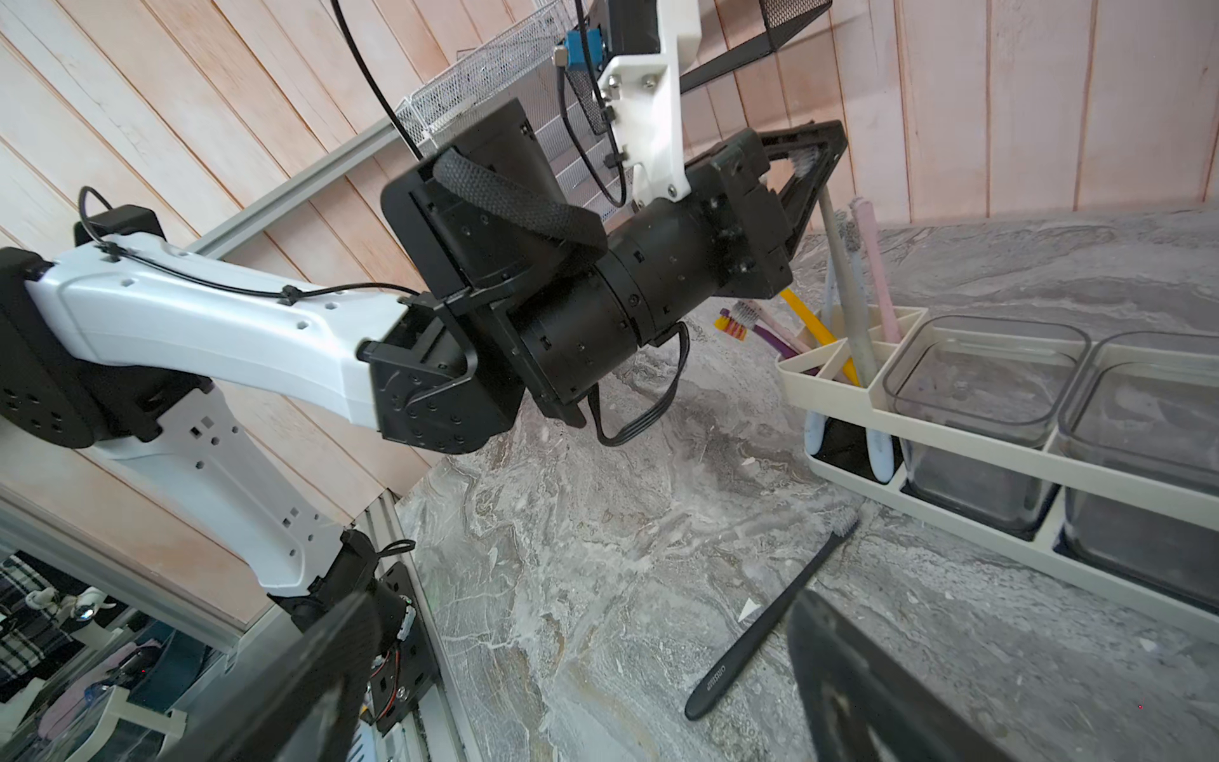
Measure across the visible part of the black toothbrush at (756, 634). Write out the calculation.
Physical size: about 18.7 cm
Endpoints: (686, 718), (858, 515)
Apparent size = sqrt((858 - 686)^2 + (718 - 515)^2) = 266 px
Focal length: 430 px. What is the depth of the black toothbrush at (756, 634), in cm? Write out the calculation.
Depth = focal length * physical size / apparent size = 430 * 18.7 / 266 = 30.2 cm
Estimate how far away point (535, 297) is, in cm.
20.2
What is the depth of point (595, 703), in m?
0.339
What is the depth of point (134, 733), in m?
0.549
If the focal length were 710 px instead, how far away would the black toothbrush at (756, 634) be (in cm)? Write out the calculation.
Depth = focal length * physical size / apparent size = 710 * 18.7 / 266 = 49.9 cm
